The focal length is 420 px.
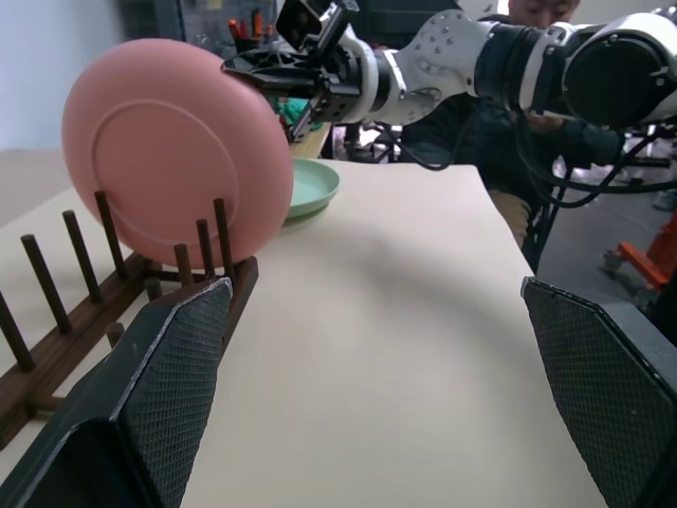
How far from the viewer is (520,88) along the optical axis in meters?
0.333

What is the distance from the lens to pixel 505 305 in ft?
1.196

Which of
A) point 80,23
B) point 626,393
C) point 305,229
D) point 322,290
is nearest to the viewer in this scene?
point 626,393

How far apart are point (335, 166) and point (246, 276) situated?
14.36 inches

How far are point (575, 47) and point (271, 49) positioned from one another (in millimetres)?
228

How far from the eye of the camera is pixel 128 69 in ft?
0.929

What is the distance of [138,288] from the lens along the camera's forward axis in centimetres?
37.0

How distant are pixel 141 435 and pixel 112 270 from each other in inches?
15.23

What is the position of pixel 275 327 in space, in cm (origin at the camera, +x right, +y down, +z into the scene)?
(-5.0, 5.6, 33.0)

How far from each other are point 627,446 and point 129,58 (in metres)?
0.332

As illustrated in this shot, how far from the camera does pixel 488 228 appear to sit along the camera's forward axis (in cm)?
50.1

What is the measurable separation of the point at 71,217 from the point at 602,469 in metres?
0.339

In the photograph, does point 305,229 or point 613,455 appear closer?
point 613,455

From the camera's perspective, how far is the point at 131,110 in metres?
0.295

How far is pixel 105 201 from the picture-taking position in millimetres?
334

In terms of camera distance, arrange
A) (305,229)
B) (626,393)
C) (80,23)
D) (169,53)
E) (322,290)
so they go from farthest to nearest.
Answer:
(80,23), (305,229), (322,290), (169,53), (626,393)

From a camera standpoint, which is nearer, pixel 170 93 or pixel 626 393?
pixel 626 393

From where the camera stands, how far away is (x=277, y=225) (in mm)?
354

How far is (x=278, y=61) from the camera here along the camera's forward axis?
31.8 cm

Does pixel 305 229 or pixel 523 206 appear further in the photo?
pixel 523 206

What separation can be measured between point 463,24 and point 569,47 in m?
0.093

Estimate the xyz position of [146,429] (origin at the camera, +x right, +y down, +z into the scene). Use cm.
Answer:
(-2.8, 2.5, 6.1)

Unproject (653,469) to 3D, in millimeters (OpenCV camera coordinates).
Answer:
(47, 32, 62)
